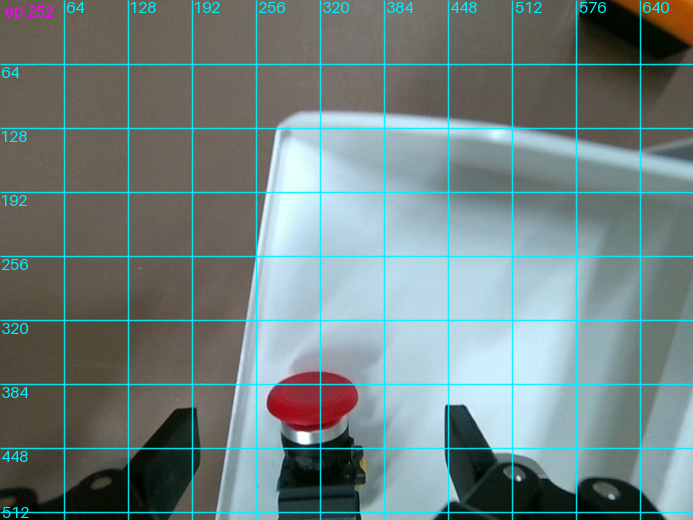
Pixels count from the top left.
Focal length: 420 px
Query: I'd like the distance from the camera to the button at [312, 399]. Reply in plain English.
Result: Seen from the camera, the button at [312, 399] lies at a depth of 18.2 cm.
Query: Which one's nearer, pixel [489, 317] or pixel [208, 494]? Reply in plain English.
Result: Of pixel [208, 494] and pixel [489, 317], the one nearer the lens is pixel [489, 317].
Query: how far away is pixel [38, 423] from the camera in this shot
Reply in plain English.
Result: Pixel [38, 423] lies at roughly 35.9 cm from the camera.
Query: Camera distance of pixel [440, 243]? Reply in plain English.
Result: Along the camera's viewing axis, pixel [440, 243] is 19.6 cm out.
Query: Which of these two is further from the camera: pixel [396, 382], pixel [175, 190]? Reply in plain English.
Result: From the camera's viewpoint, the farther of pixel [396, 382] and pixel [175, 190] is pixel [175, 190].
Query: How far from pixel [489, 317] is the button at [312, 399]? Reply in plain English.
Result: From the button at [312, 399] to pixel [489, 317] it is 9.3 cm.
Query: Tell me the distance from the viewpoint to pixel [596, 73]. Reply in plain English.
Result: Pixel [596, 73] appears at a camera distance of 32.2 cm.
